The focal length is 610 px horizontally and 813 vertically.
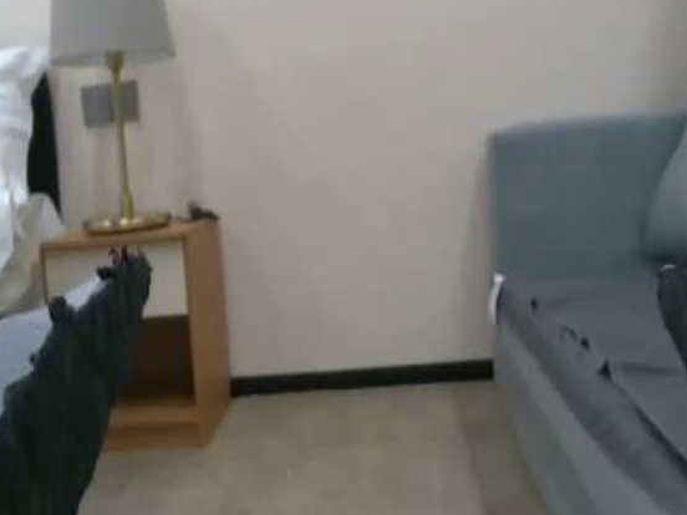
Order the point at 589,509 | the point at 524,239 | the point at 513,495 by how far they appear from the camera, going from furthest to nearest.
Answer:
the point at 524,239, the point at 513,495, the point at 589,509

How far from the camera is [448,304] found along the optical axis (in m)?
1.867

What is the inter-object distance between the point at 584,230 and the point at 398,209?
53.2 centimetres

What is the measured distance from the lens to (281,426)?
5.591 ft

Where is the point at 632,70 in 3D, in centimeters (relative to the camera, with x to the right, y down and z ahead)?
(84.2, -40.7, 176.0)

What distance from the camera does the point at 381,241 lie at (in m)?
1.866

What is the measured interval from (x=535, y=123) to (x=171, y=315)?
110.4 cm

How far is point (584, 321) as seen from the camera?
1055 mm

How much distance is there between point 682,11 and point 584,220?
0.561m

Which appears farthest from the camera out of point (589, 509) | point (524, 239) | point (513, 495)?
point (524, 239)

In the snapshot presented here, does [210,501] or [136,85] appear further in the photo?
[136,85]

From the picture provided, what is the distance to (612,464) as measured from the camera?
72.7 centimetres

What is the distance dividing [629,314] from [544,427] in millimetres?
216

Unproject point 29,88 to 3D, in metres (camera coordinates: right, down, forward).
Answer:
(-0.933, -0.376, 1.818)

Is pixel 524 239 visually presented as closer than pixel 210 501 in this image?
No

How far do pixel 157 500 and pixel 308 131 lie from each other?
90.8cm

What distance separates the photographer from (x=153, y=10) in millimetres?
1612

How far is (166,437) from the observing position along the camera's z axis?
1.626 m

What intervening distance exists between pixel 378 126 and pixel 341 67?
0.172 meters

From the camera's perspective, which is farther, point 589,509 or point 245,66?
point 245,66

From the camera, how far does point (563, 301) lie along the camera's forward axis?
1.191 metres

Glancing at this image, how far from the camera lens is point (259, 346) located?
1.916 metres

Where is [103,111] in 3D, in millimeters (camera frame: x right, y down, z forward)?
(-736, -337, 1882)
